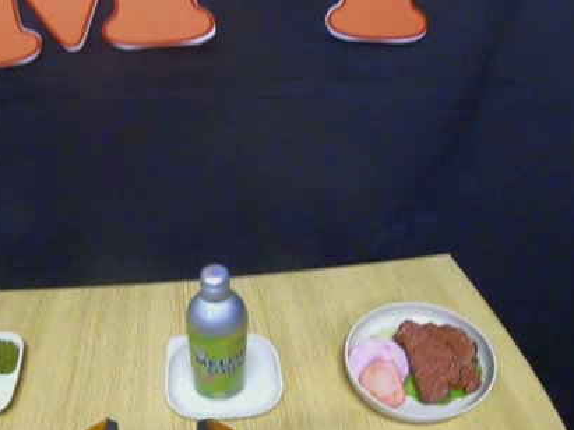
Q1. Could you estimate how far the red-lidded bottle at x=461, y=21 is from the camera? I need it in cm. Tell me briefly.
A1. The camera can't see the red-lidded bottle from here.

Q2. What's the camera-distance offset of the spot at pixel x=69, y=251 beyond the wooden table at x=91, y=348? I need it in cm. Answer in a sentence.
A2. The spot at pixel x=69, y=251 sits deeper in the scene than the wooden table at x=91, y=348, by 20.3 centimetres.

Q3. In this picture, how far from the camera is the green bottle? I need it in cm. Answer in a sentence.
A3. The distance from the camera to the green bottle is 41.2 centimetres.

